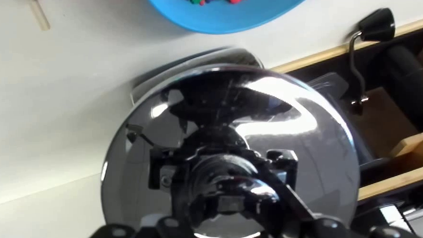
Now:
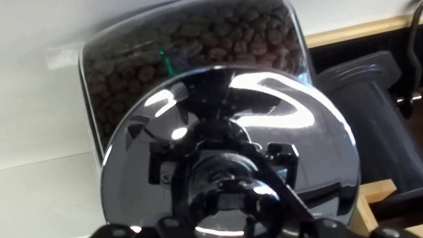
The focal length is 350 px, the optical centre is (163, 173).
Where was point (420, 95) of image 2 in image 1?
[367, 97]
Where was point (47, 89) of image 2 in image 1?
[101, 123]
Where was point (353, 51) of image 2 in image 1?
[311, 73]
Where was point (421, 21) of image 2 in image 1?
[355, 47]
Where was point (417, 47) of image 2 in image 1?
[357, 65]
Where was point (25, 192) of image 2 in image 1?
[83, 200]
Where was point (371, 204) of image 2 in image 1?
hidden
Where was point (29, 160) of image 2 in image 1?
[83, 175]
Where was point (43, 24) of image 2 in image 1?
[102, 83]
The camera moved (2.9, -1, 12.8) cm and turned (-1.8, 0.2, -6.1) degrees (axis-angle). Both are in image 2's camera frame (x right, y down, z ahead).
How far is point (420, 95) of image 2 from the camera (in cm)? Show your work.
Match in image 1: (367, 97)
Lens distortion: small
Corrected for the turn = (367, 97) rotated by (1.8, -0.2, 6.1) degrees = (374, 108)
Shift in x = 374 − 420 = -46 px
Pixels from centre = 374 − 163 = 211 px
Depth = (focal length × move right − pixels from centre × move ahead) / shift = (350 × 2.9 − 211 × 12.8) / (-46) = (1015 − 2700.8) / (-46) = -1685.8 / (-46) = 36.6 cm
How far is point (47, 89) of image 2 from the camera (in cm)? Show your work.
Match in image 1: (101, 123)
Lens distortion: small
Corrected for the turn = (101, 123) rotated by (1.8, -0.2, 6.1) degrees = (106, 105)
Shift in x = 106 − 47 = 59 px
Pixels from centre = 106 − 163 = -57 px
Depth = (focal length × move right − pixels from centre × move ahead) / shift = (350 × 2.9 − (-57) × 12.8) / 59 = (1015 − (-729.6)) / 59 = 1744.6 / 59 = 29.6 cm
